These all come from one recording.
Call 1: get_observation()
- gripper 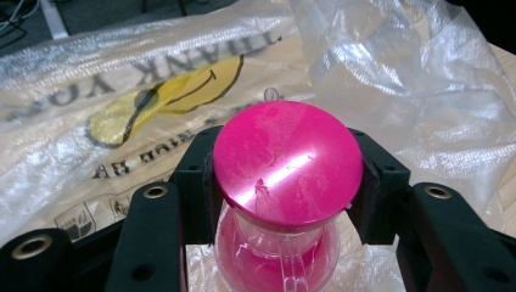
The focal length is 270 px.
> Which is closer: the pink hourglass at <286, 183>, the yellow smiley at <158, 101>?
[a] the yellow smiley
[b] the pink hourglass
b
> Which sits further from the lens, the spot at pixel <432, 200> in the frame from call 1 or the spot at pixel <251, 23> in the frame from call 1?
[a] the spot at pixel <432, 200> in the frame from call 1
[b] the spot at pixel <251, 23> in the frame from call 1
b
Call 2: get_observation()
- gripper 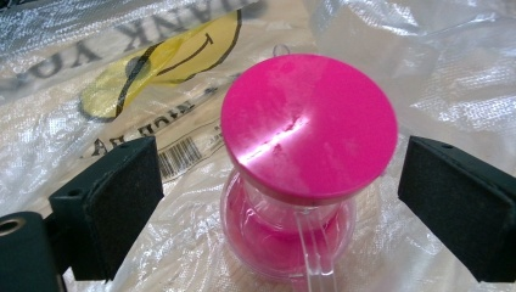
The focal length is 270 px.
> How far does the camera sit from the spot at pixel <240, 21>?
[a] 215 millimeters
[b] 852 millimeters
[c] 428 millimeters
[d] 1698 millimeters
a
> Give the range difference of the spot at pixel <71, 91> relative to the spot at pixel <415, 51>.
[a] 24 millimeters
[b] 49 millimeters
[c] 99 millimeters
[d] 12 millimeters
b
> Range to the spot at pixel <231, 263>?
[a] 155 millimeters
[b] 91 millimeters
a
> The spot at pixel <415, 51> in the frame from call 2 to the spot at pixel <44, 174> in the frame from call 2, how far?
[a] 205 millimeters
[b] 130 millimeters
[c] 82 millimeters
a
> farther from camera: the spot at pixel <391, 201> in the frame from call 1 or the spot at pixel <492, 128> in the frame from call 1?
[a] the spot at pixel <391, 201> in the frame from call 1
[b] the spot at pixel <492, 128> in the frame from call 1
b
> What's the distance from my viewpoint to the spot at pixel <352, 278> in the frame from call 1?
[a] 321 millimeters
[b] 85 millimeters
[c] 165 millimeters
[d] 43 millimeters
c
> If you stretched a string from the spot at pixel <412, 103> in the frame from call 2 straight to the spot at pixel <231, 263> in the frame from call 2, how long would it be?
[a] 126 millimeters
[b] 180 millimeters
a
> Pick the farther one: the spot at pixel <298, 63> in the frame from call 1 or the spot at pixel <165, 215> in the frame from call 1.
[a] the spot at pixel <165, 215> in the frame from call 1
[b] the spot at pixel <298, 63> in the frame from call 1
b
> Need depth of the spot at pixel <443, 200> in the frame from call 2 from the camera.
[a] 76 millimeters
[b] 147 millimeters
a
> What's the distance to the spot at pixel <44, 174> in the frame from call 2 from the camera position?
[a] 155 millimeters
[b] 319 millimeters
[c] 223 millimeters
a
